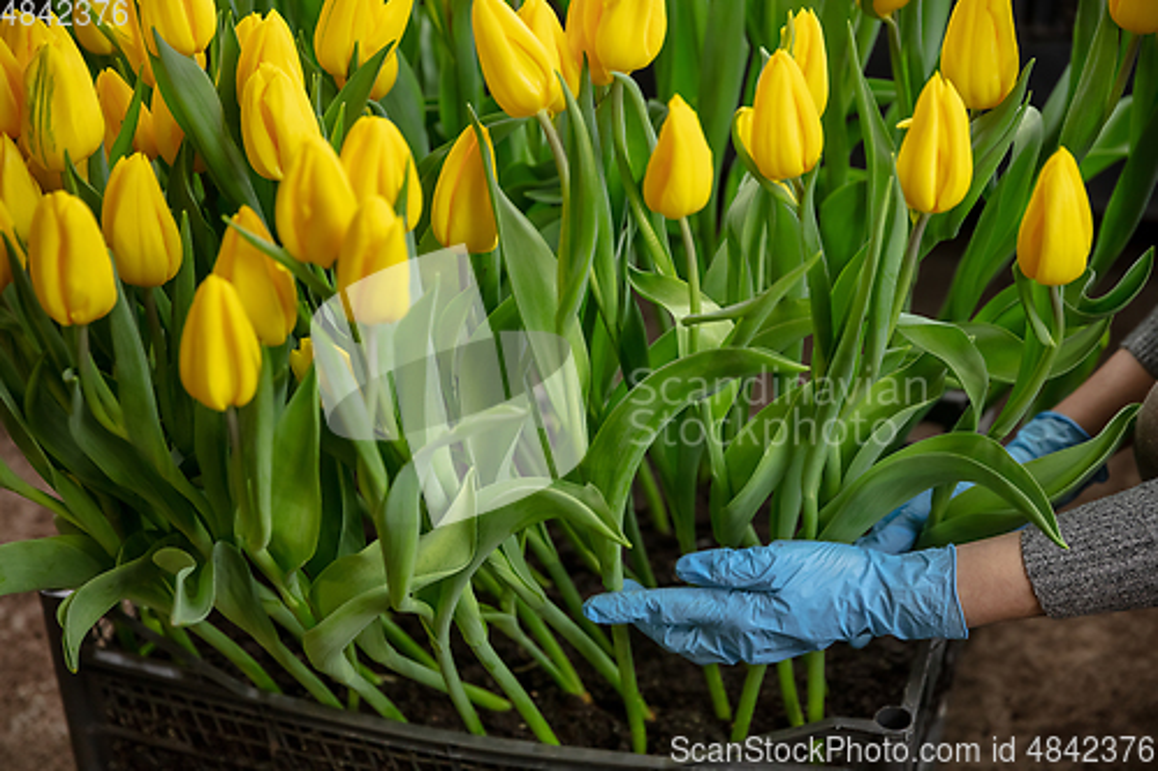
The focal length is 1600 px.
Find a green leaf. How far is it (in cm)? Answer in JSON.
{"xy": [577, 216], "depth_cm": 75.9}
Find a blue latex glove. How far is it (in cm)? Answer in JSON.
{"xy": [793, 603], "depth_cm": 94.2}
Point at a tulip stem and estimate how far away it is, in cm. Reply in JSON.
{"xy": [691, 283], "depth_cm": 83.5}
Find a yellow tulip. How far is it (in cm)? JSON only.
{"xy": [936, 151], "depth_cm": 73.7}
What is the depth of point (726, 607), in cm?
96.1
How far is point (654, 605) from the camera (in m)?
0.947
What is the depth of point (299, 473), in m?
0.788
